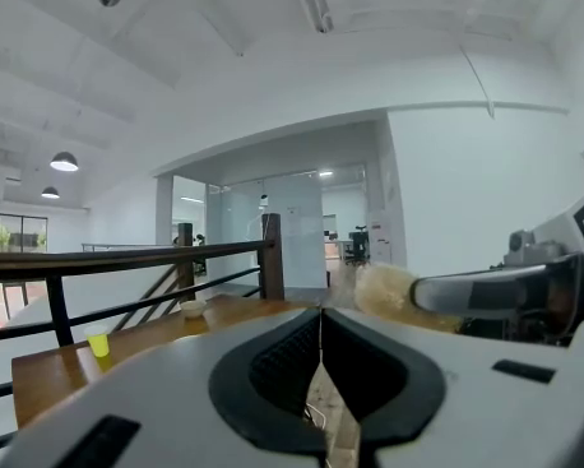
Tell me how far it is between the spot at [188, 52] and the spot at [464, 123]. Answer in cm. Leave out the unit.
367
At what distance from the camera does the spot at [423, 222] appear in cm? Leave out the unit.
138
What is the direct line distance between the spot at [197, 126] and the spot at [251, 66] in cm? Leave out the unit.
109
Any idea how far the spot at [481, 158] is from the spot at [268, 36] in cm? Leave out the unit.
296
